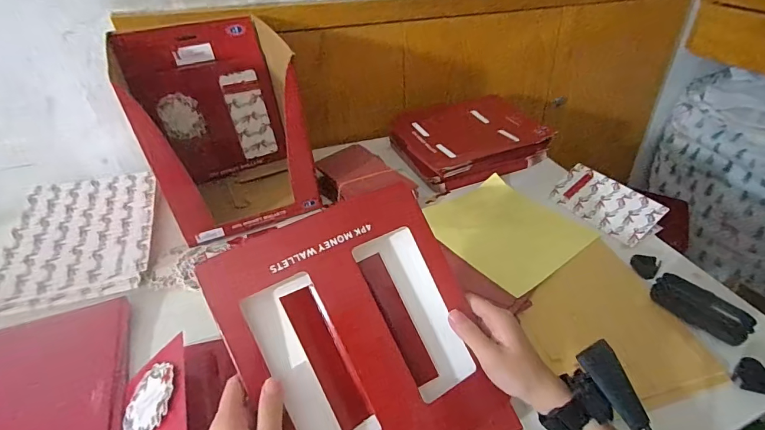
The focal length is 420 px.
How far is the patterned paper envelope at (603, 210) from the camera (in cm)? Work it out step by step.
Opposite edges: (560, 181), (658, 232)
True span ≈ 18.3 cm
Span in pixels = sqrt((658 - 560)^2 + (232 - 181)^2) = 110 px
Distance = focal length * true span / span in pixels = 420 * 18.3 / 110 = 69.9 cm
